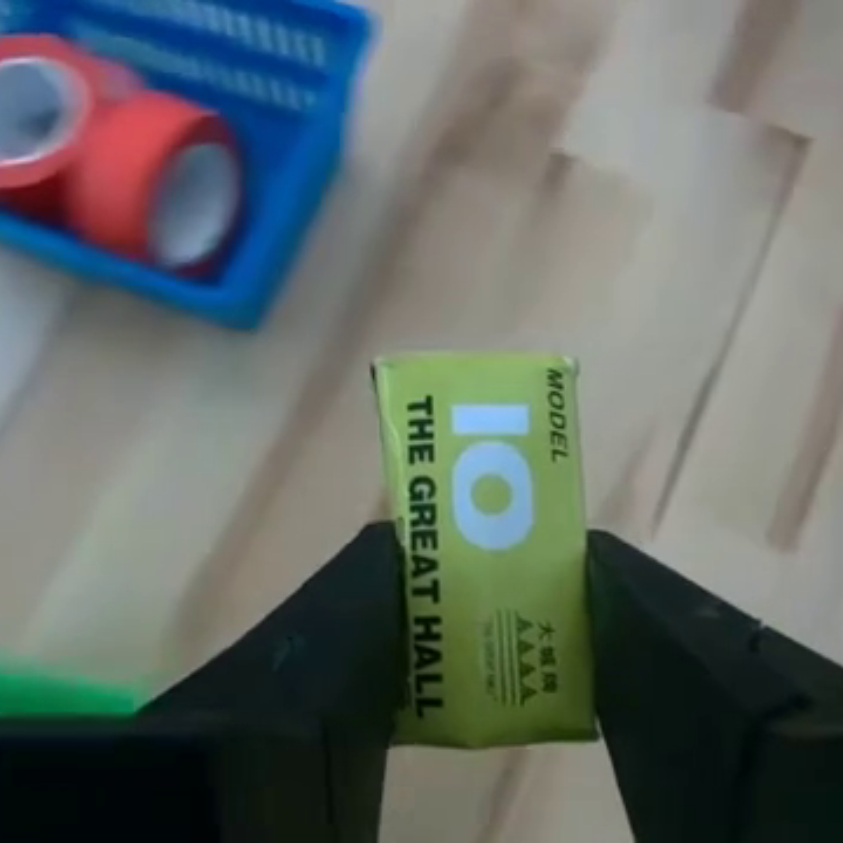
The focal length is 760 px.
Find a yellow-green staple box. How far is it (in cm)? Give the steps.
Pixel: (483, 551)
Opposite edges: (473, 354), (497, 746)
Size in pixels = √((497 - 473)² + (746 - 354)²) = 393 px
Actual size ≈ 5.0 cm
Distance from the camera = focal length × actual size / size in pixels = 760 × 5.0 / 393 = 9.7 cm
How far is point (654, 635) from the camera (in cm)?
7.7
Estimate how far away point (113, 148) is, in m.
0.240
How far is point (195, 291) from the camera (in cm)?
22.8
